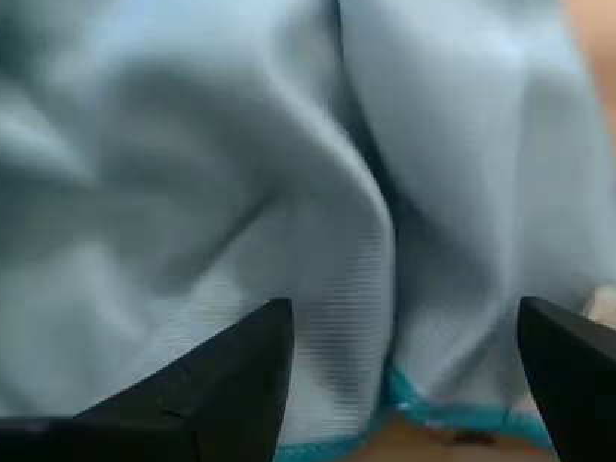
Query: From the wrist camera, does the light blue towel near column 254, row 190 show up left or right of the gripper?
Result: left
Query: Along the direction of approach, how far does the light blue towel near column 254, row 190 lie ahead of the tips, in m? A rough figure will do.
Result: 0.01
